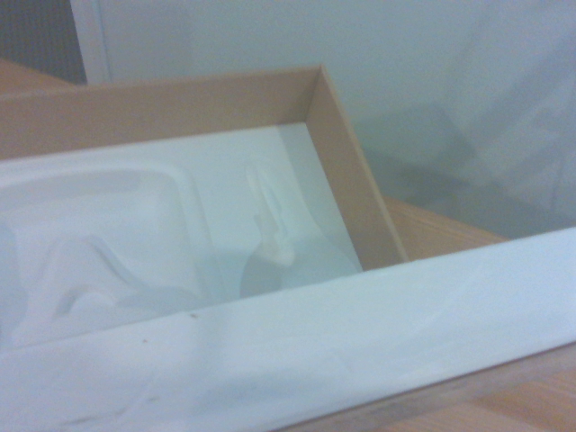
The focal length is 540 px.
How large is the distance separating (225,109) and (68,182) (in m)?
0.155

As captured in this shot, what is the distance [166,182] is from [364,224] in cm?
18.4

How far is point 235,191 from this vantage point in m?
0.506

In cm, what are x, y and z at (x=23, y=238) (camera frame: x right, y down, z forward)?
(-21.7, 1.3, 45.5)

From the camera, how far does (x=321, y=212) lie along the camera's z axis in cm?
50.8

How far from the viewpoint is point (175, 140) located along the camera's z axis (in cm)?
52.4

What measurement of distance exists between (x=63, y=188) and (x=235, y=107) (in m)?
0.171

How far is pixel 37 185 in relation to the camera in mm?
477

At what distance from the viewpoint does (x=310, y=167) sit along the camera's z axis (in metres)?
0.532

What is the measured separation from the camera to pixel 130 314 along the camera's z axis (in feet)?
1.425

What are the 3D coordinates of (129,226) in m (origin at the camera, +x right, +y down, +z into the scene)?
(-0.135, 0.003, 0.473)

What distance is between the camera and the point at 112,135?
0.499 meters

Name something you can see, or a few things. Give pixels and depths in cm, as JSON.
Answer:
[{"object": "white moulded insert", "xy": [136, 252], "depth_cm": 46.1}]

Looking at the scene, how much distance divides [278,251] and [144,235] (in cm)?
11.7

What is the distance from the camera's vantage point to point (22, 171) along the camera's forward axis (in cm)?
48.1
